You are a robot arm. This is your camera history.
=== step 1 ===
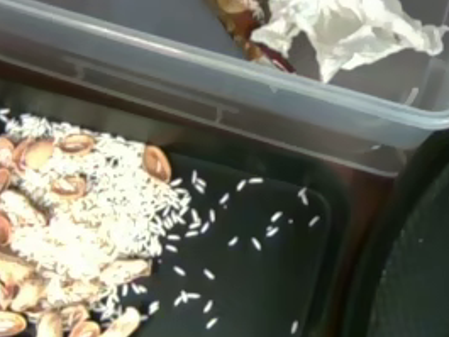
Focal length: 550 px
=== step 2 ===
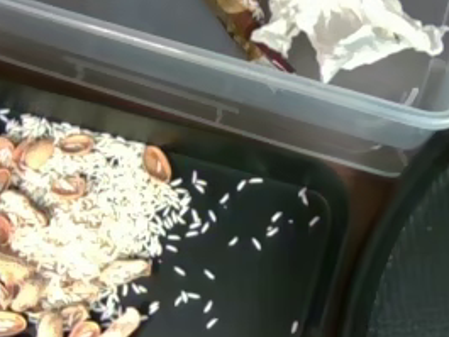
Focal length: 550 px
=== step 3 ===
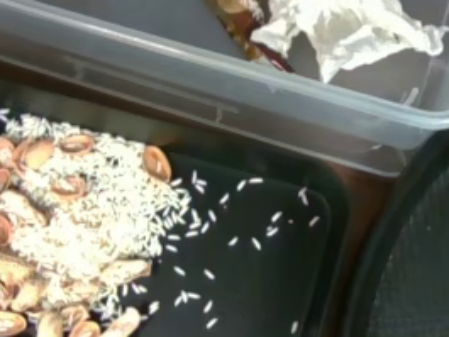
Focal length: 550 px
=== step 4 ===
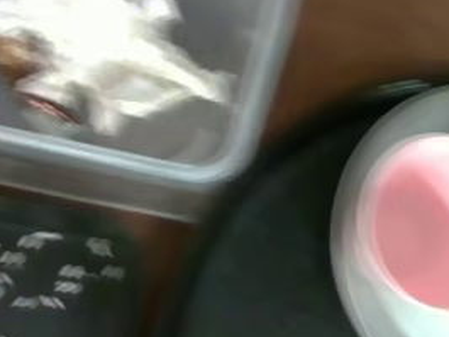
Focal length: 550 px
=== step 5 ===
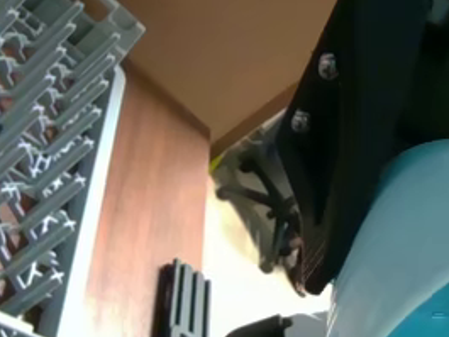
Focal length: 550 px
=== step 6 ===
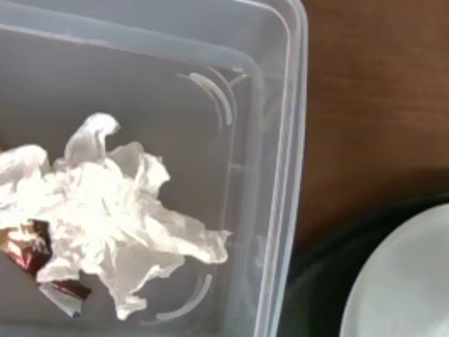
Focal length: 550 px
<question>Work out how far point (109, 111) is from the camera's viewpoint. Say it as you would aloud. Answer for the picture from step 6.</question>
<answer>Fourteen inches.</answer>
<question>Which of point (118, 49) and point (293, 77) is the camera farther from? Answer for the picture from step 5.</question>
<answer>Point (293, 77).</answer>
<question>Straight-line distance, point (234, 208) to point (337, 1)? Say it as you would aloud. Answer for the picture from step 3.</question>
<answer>Five inches.</answer>
